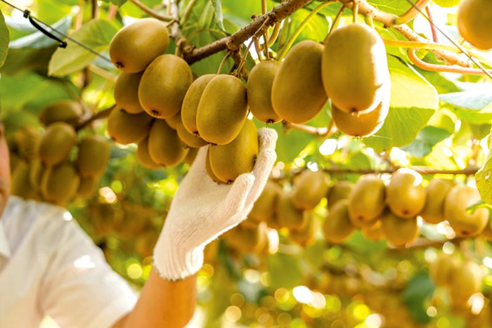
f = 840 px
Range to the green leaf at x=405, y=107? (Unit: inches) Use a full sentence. The green leaf at x=405, y=107 sits 35.7 inches from the camera.
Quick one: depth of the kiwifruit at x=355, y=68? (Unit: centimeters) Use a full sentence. Along the camera's viewing axis, the kiwifruit at x=355, y=68 is 65.8 centimeters out.
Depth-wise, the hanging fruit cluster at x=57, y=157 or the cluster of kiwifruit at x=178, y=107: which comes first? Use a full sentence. Depth-wise, of the hanging fruit cluster at x=57, y=157 and the cluster of kiwifruit at x=178, y=107, the nearer is the cluster of kiwifruit.
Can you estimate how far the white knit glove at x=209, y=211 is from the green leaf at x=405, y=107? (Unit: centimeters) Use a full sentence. From the green leaf at x=405, y=107 to the white knit glove at x=209, y=211 it is 24.0 centimeters.
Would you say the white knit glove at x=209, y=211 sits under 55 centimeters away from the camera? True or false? False
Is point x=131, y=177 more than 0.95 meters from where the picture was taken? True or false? True
